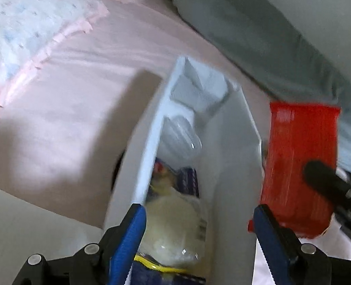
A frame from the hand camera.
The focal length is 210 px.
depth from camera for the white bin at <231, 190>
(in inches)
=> The camera is 9.8 inches from the white bin at <231, 190>.
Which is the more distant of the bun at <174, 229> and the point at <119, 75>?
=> I think the point at <119, 75>.
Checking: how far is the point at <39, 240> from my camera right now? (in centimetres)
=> Somewhere near 13.1 centimetres.
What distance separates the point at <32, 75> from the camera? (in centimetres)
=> I'd say 25.3 centimetres.
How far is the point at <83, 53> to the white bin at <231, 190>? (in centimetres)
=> Roughly 33.6 centimetres in a straight line.
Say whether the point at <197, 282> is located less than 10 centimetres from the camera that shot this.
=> no
